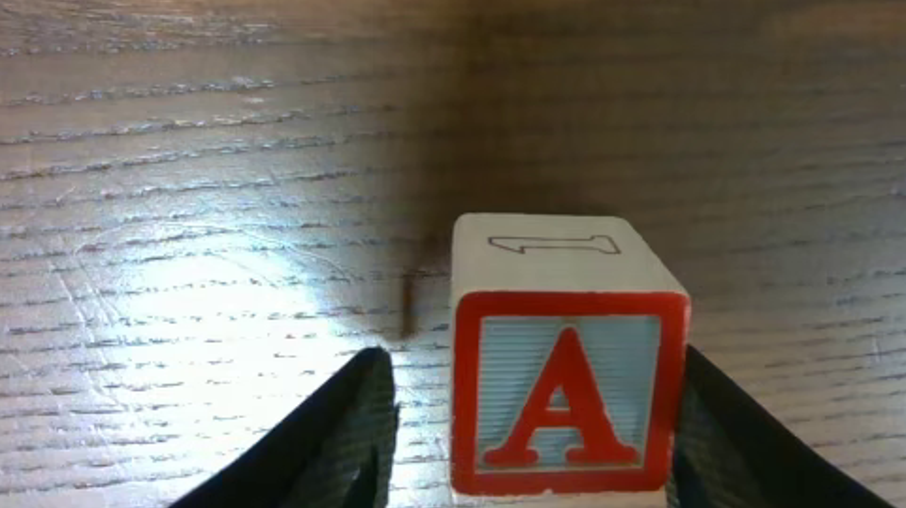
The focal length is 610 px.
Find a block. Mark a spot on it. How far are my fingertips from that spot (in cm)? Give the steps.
Where the fingertips would meet: at (516, 394), depth: about 9.5 cm
Block: at (571, 303), depth: about 7.4 cm
Forward = object depth - fingertip depth = 7.4 - 9.5 = -2.1 cm
Right of the fingertips: about 0.7 cm
Down from the fingertips: about -1.9 cm
Distance = sqrt(forward^2 + right^2 + down^2) = sqrt((-2.1)^2 + 0.7^2 + (-1.9)^2) = 2.9 cm
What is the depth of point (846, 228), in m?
0.11
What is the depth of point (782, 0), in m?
0.10
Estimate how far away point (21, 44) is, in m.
0.09
